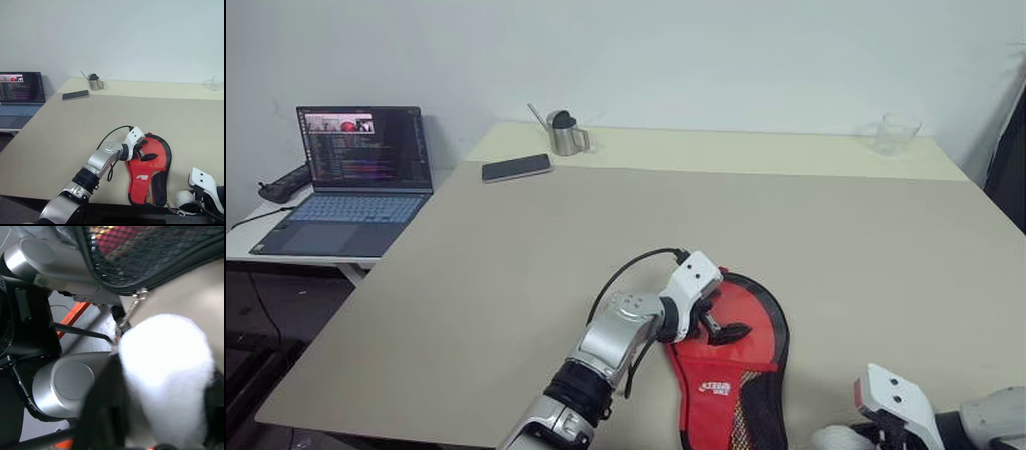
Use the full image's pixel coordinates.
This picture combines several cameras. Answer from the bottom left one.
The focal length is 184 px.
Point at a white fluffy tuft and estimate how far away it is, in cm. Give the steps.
Location: (164, 361)
Edges: (132, 392), (213, 369)
Span in the image = √((213 - 132)² + (392 - 369)²) = 84 px
Physical span ≈ 3.1 cm
Distance = focal length · physical span / span in the image = 184 · 3.1 / 84 = 6.8 cm
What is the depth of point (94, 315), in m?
0.979
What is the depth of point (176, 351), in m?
0.066
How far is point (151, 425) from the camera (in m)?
0.067
